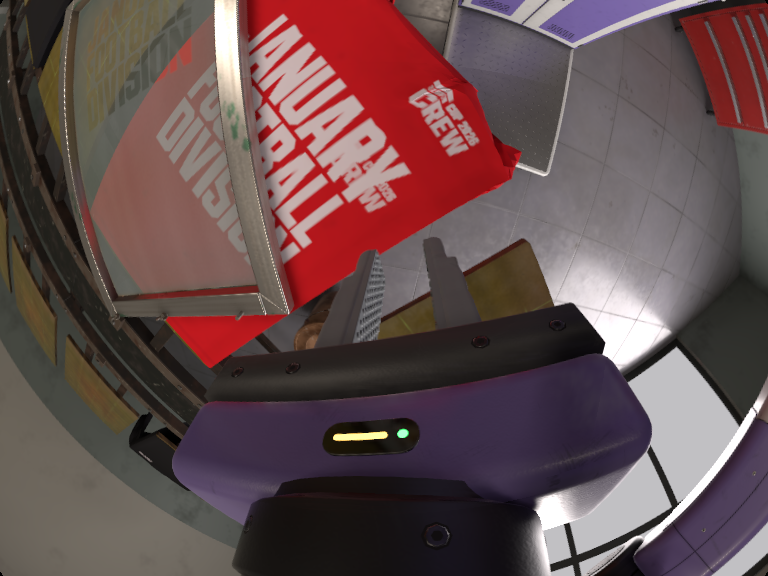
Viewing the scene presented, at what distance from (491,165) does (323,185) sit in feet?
0.630

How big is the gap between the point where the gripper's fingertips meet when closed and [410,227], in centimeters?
15.3

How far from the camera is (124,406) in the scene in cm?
66.1

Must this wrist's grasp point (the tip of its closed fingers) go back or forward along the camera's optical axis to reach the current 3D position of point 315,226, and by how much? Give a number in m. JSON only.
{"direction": "forward", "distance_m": 0.152}

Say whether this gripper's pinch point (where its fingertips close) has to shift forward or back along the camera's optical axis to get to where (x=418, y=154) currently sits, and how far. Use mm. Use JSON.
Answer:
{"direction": "forward", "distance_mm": 105}

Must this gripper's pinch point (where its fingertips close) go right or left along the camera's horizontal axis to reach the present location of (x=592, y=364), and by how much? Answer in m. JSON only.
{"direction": "right", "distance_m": 0.031}

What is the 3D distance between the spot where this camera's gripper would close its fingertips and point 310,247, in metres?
0.198

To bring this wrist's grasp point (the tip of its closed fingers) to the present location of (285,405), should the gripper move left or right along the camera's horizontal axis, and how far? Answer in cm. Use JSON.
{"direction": "left", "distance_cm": 3.6}

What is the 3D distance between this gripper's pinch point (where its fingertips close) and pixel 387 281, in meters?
1.259

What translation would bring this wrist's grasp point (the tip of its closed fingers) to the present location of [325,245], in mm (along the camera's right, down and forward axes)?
(-85, -35, 162)

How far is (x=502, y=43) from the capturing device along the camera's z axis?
28.89 inches

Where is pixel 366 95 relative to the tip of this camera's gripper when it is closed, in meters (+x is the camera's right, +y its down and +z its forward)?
(-0.031, -0.189, 0.077)

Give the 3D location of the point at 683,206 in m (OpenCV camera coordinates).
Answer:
(1.885, -0.513, 1.047)

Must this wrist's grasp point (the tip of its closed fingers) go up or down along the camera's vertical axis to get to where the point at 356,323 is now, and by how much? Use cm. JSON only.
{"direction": "down", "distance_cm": 3.1}

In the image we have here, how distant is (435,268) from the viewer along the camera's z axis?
13.4cm

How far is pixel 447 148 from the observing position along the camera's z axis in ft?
0.930

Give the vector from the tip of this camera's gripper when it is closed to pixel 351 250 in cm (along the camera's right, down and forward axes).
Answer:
(-5.2, -2.8, 16.2)

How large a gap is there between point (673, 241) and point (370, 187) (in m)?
2.070

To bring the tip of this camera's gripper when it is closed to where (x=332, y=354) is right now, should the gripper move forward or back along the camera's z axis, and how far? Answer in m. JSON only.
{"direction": "back", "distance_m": 0.107}

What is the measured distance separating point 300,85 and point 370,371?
0.324 metres
